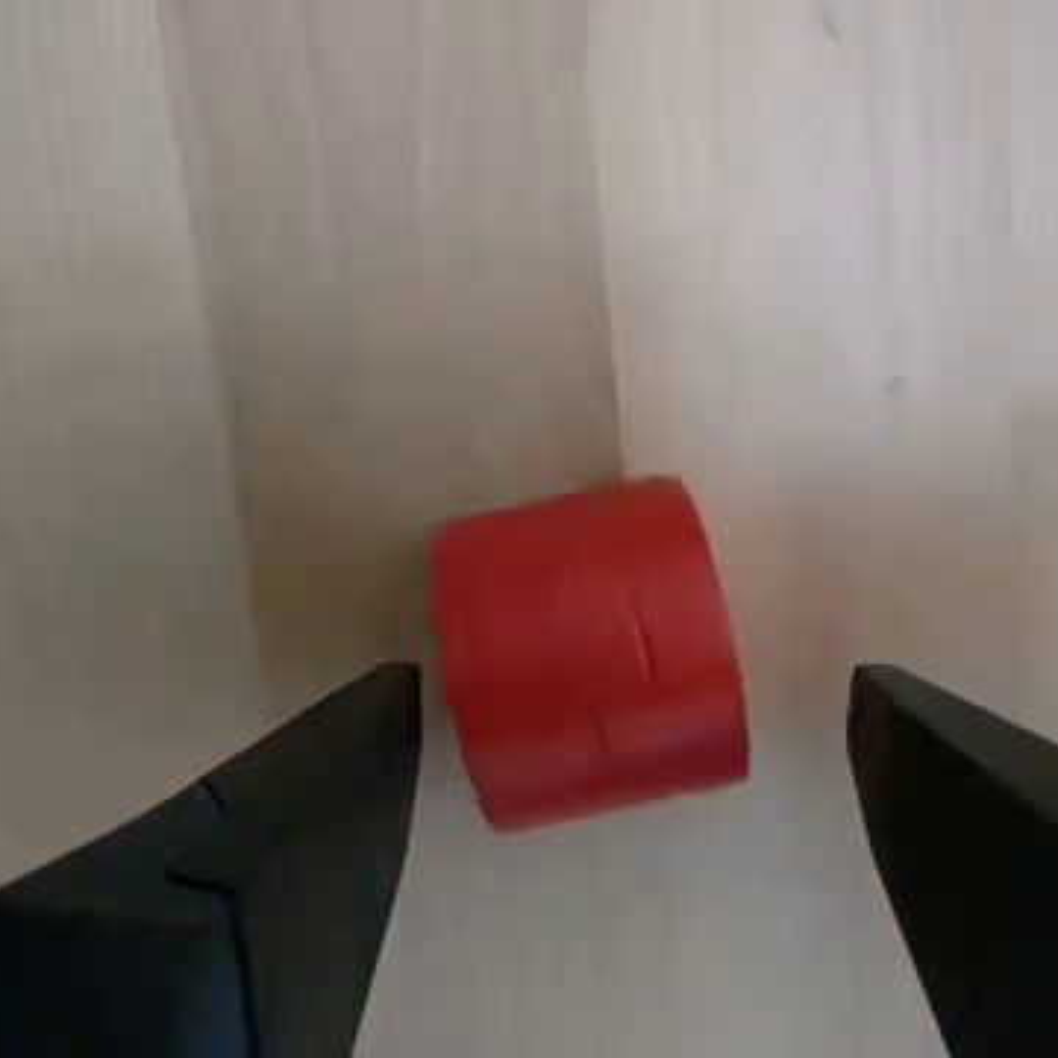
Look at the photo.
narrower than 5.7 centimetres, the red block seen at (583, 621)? Yes.
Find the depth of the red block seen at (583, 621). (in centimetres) 9.5 centimetres.
